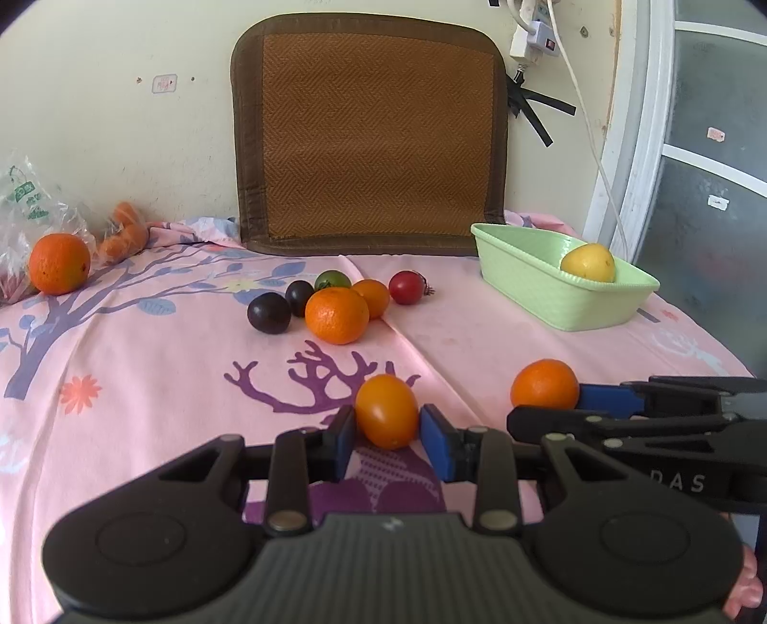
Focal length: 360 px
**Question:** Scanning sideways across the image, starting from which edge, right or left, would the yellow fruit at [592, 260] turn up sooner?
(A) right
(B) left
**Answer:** (A)

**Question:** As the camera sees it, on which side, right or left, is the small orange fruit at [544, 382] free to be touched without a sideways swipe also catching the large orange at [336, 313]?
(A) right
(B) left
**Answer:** (A)

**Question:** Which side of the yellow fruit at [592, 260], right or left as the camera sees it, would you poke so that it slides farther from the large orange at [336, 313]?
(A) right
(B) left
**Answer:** (B)

